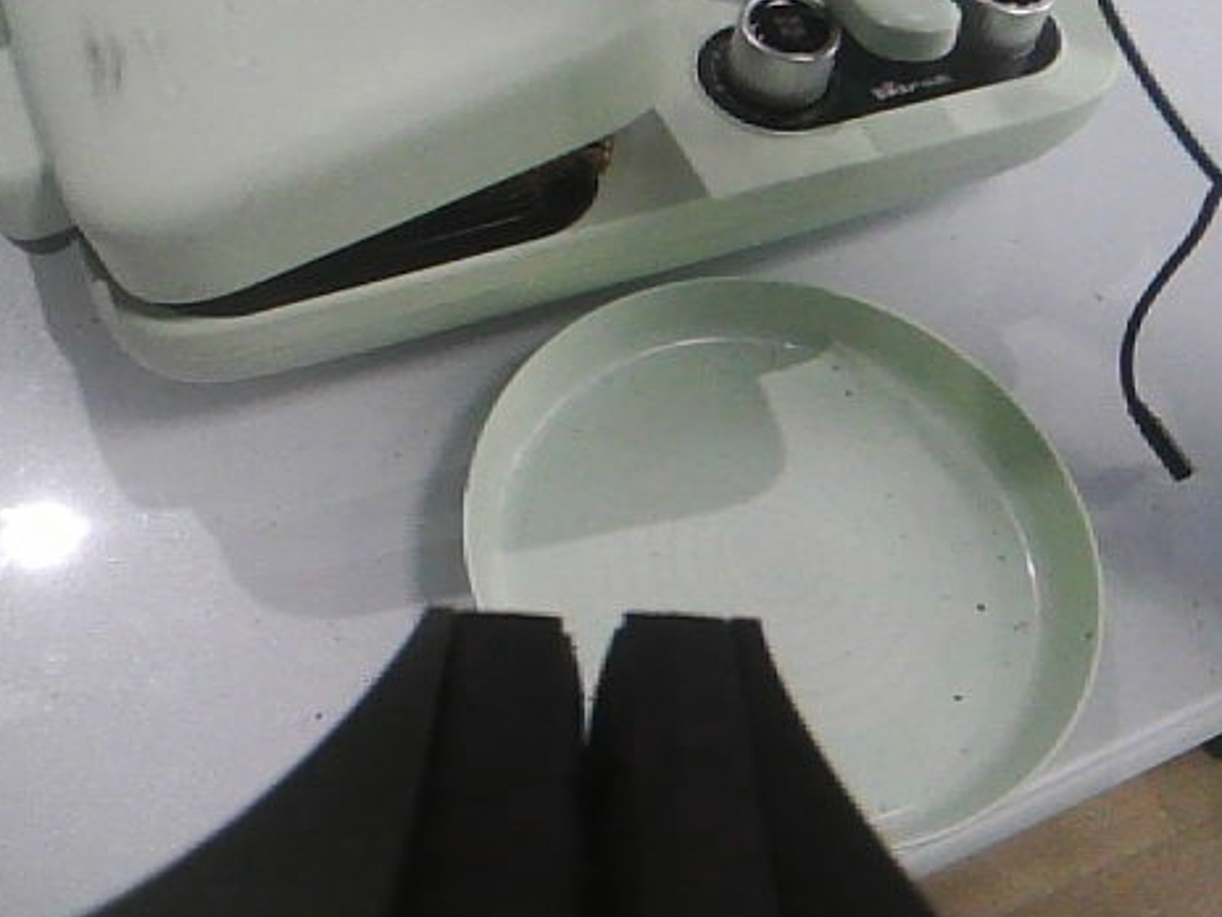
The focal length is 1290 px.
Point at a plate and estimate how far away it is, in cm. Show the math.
Pixel: (725, 446)
Endpoints: (519, 372), (1090, 689)
Span in pixels = sqrt((1090 - 519)^2 + (689 - 372)^2) = 653 px
True span: about 18.6 cm
Distance = focal length * true span / span in pixels = 1290 * 18.6 / 653 = 36.7 cm
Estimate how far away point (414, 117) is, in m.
0.320
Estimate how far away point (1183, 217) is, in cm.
48.9
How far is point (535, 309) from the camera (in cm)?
42.7
